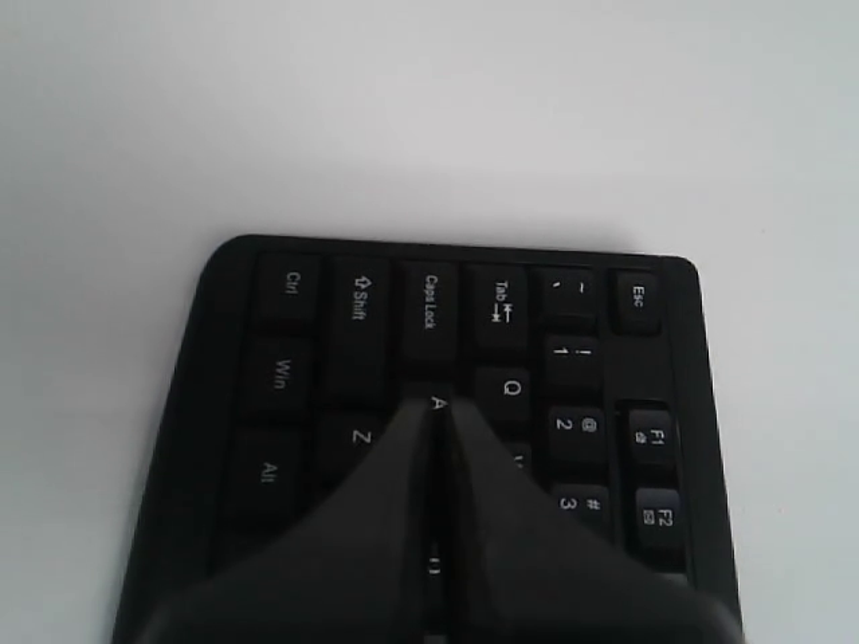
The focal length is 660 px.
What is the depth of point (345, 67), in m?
0.224
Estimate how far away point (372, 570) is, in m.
0.062
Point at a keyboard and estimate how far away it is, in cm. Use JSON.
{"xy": [577, 349], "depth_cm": 17.4}
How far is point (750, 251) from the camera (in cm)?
21.5
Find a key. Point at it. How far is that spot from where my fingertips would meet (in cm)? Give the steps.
Where the fingertips would meet: pixel (437, 479), depth ≈ 12.0 cm
Key: pixel (363, 281), depth ≈ 17.7 cm
Ahead = object depth - fingertip depth = 17.7 - 12.0 = 5.7 cm
Right of the fingertips ≈ -1.9 cm
Down from the fingertips ≈ -3.7 cm
Total distance = √(ahead² + right² + down²) = √(5.7² + (-1.9)² + (-3.7)²) = 7.1 cm
